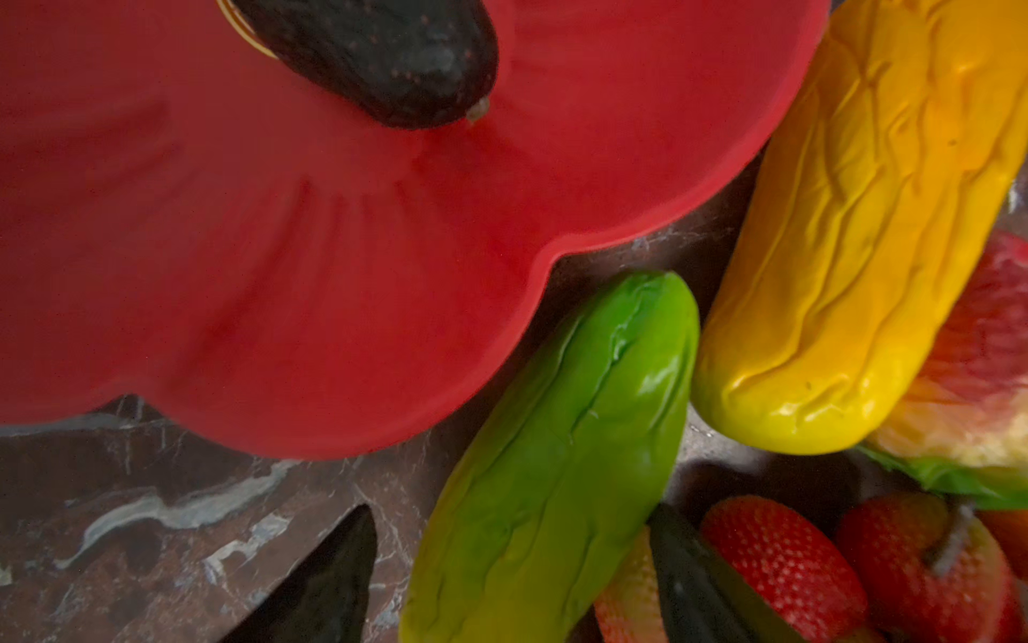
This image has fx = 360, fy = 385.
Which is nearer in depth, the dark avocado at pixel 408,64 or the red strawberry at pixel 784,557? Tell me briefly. That's the dark avocado.
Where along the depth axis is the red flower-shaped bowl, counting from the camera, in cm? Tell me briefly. Looks like 10.2 cm.
